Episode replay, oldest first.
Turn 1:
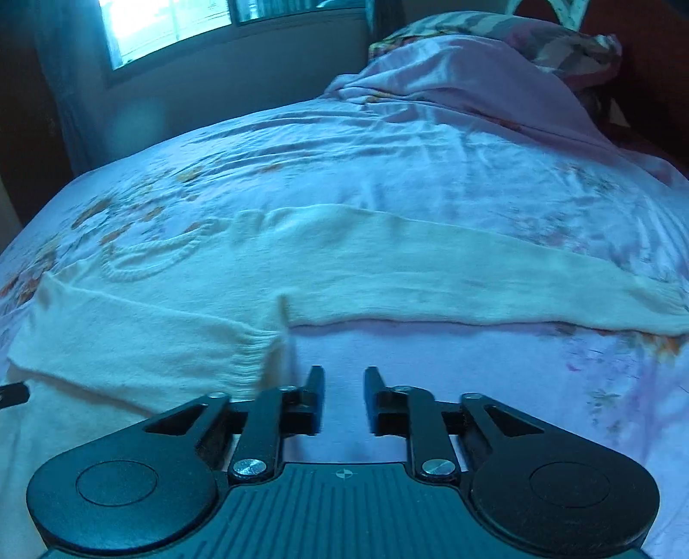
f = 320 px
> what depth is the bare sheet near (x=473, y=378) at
Approximately 18.0 cm.
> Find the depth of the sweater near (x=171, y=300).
Approximately 26.6 cm.
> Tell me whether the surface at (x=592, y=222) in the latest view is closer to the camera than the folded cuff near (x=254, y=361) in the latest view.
No.
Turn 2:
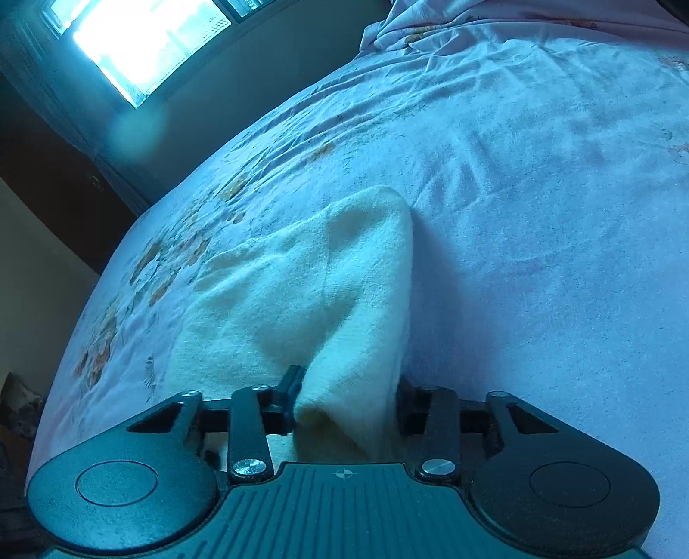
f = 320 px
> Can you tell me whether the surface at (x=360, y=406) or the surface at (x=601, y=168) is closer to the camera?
The surface at (x=360, y=406).
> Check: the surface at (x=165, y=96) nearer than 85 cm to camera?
No.
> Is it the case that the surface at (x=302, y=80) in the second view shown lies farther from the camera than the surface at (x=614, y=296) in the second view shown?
Yes.
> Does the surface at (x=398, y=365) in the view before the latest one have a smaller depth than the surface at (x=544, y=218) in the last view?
No.
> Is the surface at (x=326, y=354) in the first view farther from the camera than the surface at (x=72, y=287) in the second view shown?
No.
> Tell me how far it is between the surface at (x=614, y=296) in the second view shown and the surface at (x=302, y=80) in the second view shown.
Approximately 171.8 cm.
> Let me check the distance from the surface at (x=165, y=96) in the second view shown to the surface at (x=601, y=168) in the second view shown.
Approximately 198.5 cm.
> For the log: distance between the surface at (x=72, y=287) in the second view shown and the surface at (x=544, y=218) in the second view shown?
Approximately 295.1 cm.
